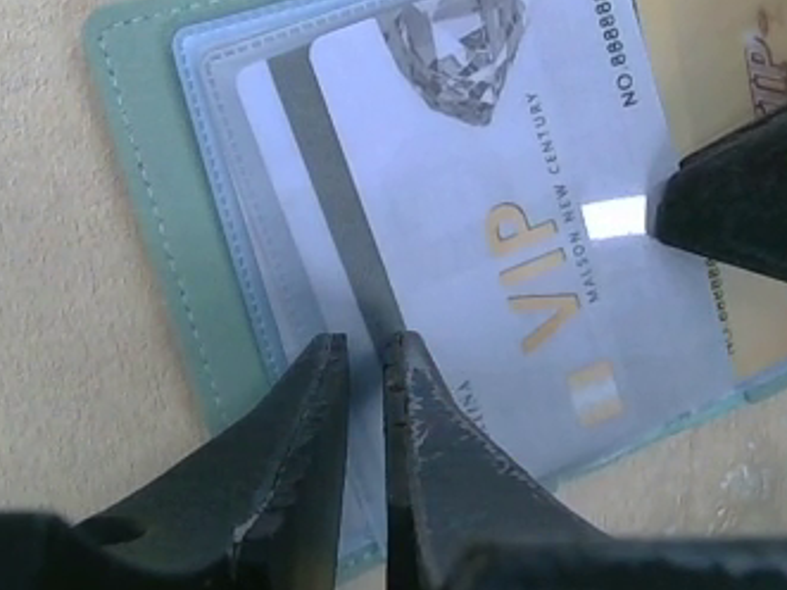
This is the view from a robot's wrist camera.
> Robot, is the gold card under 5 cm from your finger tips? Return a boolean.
false
